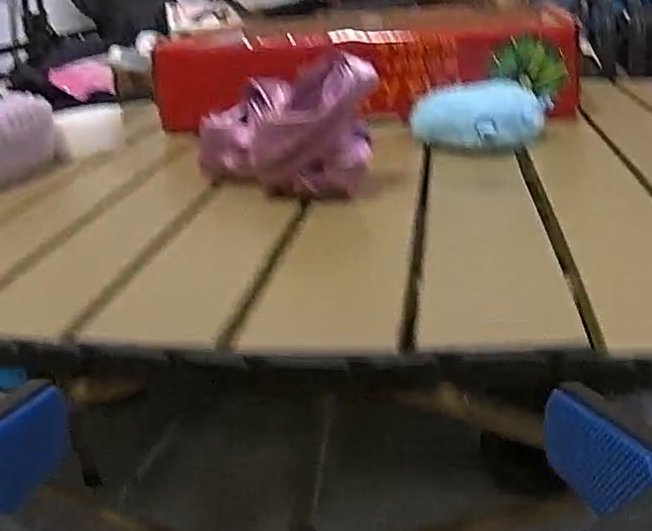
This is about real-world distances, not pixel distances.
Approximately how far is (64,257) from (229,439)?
750mm

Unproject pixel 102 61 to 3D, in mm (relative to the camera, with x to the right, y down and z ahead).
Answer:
(-324, -292, 1006)

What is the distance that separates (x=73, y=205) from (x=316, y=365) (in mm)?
248

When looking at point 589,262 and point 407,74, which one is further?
point 407,74

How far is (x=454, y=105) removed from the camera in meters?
0.458

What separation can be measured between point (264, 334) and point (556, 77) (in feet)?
1.169

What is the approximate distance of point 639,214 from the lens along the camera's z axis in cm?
32.0

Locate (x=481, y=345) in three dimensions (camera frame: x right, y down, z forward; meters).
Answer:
(0.047, 0.024, 0.220)

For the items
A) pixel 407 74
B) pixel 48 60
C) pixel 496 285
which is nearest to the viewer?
pixel 496 285

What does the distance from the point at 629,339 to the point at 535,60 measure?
13.27 inches

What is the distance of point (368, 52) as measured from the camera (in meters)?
0.523

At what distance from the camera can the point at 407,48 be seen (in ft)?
1.693

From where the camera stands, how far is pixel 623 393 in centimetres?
20.9

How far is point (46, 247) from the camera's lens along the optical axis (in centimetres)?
35.0

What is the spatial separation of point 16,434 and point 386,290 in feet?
0.578

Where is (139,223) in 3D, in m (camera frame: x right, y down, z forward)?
(-0.096, -0.021, 0.371)

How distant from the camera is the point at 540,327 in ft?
0.748

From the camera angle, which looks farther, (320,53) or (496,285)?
(320,53)

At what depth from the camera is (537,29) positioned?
0.493m

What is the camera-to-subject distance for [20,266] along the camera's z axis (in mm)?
324

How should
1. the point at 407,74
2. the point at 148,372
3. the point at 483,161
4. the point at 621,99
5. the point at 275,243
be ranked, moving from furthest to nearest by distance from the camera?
the point at 621,99, the point at 407,74, the point at 483,161, the point at 275,243, the point at 148,372

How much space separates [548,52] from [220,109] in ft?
0.837

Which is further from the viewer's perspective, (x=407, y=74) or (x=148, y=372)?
(x=407, y=74)
